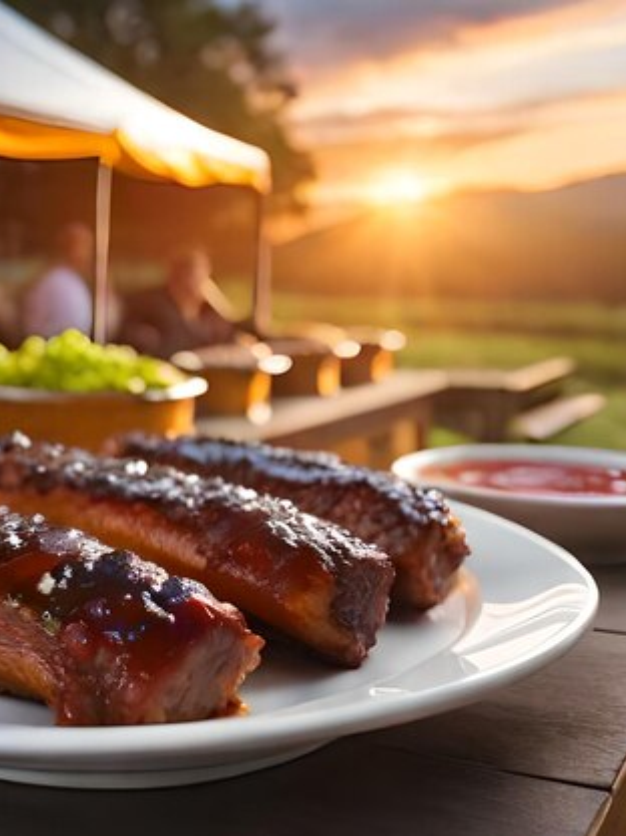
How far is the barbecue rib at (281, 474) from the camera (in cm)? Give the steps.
Edges: (128, 435), (442, 602)
True size ≈ 13.7 cm
Size in the image = √((442 − 128)² + (602 − 435)²) = 356 px
Focal length ≈ 1240 px
Distance = focal length × true size ÷ size in the image = 1240 × 13.7 ÷ 356 = 47.7 cm
